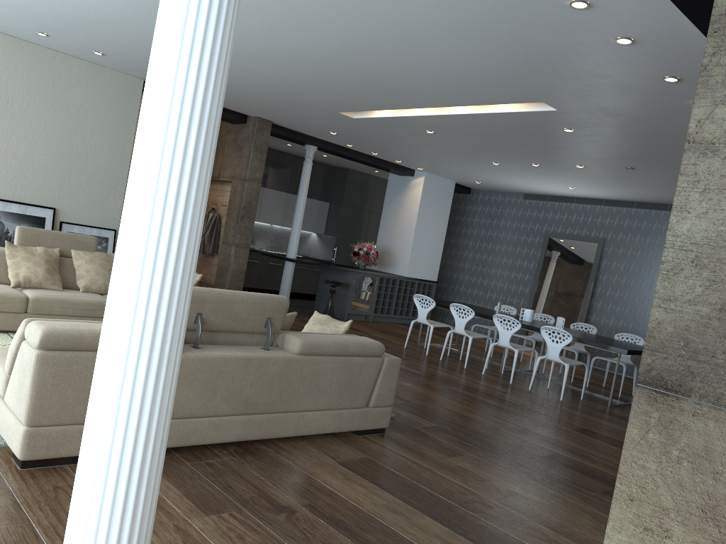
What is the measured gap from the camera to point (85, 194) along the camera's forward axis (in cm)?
797

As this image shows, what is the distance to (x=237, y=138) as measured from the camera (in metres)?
9.83

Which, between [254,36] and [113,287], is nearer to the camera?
[113,287]

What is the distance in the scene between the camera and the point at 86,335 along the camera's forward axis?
3.14 metres

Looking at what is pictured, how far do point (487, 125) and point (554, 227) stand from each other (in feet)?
17.4

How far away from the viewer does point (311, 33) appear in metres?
5.14

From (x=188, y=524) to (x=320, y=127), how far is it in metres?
7.36

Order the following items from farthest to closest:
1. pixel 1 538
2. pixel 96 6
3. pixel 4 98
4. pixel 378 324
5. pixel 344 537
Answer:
pixel 378 324
pixel 4 98
pixel 96 6
pixel 344 537
pixel 1 538

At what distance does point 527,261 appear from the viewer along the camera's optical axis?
12.4 m

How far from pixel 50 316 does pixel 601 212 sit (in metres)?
9.21

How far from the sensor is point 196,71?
50.8 inches

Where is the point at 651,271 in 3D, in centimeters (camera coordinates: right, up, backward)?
(486, 1, -1061)

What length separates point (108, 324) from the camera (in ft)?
4.34

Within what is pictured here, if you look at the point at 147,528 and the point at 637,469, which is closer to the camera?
the point at 147,528

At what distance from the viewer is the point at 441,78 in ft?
18.8

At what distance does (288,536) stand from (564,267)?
982 cm

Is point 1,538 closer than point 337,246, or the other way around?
point 1,538

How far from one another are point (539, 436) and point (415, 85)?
3482 mm

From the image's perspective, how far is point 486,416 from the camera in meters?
5.93

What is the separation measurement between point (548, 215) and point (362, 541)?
33.3 feet

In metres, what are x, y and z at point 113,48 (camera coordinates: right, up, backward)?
(-2.73, 2.45, -6.88)

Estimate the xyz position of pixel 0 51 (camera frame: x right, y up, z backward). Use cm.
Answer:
(-411, 250, -712)

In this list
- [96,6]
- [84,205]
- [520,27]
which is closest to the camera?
[520,27]
